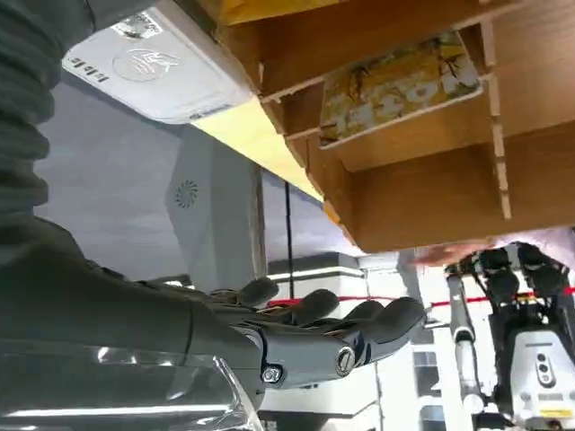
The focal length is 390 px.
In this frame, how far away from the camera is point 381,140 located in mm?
248

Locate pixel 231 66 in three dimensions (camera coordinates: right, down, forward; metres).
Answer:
(-0.034, -0.092, 0.243)

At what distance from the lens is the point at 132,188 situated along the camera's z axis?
2.586 m

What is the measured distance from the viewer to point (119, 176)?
2.396 meters

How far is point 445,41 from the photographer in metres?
0.138

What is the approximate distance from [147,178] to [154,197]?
39.8 cm

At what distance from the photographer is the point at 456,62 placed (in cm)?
12.5

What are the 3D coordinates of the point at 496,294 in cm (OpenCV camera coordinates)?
(90.9, 34.6, 163.6)

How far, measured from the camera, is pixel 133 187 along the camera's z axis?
258.8 cm

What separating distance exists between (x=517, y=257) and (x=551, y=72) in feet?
6.040

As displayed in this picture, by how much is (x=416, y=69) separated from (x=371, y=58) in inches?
1.04

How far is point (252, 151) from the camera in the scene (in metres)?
0.418

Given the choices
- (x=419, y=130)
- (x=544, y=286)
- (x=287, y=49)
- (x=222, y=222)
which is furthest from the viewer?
(x=544, y=286)

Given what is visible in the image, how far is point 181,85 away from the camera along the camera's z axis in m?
0.252

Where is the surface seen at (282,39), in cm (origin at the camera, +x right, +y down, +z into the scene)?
(-0.2, -8.2, 18.1)

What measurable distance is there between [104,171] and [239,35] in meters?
2.379

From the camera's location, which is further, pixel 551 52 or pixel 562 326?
pixel 562 326

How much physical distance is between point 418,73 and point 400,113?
2.3cm

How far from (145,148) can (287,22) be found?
202.5cm

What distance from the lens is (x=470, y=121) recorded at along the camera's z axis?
8.95 inches

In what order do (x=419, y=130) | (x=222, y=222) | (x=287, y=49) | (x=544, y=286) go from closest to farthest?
(x=287, y=49)
(x=419, y=130)
(x=222, y=222)
(x=544, y=286)

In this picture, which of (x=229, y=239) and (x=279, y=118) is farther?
(x=229, y=239)

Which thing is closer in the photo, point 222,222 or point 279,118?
point 279,118
